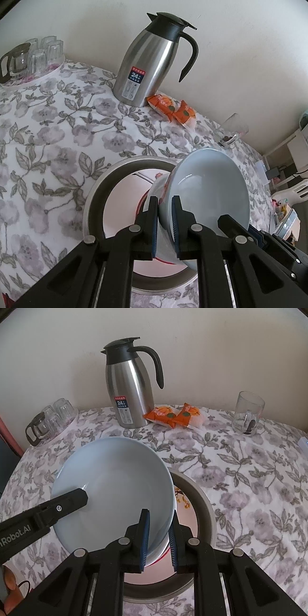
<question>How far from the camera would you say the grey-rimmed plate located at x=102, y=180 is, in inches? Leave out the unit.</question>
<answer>7.8</answer>
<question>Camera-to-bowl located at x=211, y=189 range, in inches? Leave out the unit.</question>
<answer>6.0</answer>
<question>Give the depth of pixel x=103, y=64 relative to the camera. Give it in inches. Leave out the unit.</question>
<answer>17.7</answer>
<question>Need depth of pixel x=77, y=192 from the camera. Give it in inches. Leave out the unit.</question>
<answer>9.0</answer>
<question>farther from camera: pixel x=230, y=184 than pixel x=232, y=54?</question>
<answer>No</answer>
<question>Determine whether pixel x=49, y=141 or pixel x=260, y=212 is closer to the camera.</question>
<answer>pixel x=49, y=141</answer>
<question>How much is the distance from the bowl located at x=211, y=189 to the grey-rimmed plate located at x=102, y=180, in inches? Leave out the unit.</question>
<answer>5.8</answer>
